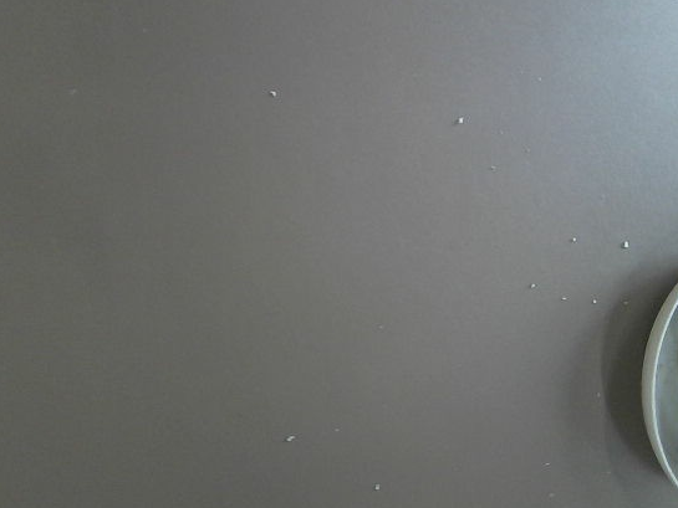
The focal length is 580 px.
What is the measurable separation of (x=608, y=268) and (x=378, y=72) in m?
0.194

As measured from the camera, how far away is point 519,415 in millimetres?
356

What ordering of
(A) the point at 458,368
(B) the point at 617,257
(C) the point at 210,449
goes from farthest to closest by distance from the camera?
(B) the point at 617,257
(A) the point at 458,368
(C) the point at 210,449

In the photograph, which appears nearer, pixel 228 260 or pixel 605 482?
pixel 228 260

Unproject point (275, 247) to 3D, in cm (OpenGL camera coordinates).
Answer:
(-3.4, 0.3, -31.2)

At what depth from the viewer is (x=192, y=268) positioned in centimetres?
30.1

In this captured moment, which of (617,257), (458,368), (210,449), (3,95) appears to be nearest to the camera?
(3,95)

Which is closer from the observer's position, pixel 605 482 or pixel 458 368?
pixel 458 368

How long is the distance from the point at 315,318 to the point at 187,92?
13.7cm

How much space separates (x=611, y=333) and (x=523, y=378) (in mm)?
69

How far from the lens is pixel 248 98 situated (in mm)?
305

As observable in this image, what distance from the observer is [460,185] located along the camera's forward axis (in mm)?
340

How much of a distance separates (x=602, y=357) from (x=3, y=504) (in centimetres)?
34.7

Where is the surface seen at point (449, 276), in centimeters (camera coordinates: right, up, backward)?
(6.5, -1.3, -34.0)

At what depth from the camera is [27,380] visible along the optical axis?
0.928 ft

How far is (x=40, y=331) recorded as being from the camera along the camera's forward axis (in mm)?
283

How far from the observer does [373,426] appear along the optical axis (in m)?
0.332

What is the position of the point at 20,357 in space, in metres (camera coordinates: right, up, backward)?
(-0.153, -0.050, -0.281)

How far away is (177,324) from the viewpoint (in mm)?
300

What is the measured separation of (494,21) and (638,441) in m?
0.286

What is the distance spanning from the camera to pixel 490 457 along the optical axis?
352 millimetres

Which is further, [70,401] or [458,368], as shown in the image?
[458,368]

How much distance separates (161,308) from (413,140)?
0.166 m
